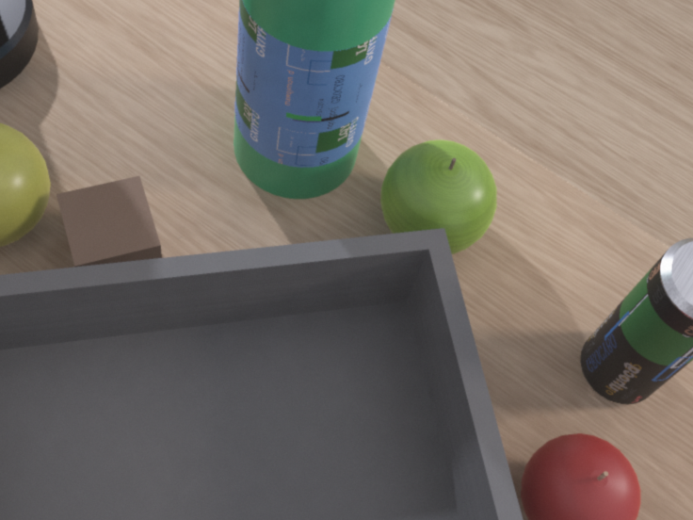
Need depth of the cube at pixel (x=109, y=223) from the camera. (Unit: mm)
568 millimetres.
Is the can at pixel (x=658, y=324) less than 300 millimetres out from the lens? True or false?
False.
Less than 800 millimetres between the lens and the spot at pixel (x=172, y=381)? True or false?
True.
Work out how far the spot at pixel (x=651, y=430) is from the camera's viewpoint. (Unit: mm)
606 millimetres.
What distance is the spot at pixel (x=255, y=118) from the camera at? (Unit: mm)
591 millimetres.
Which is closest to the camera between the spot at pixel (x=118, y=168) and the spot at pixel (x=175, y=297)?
The spot at pixel (x=175, y=297).
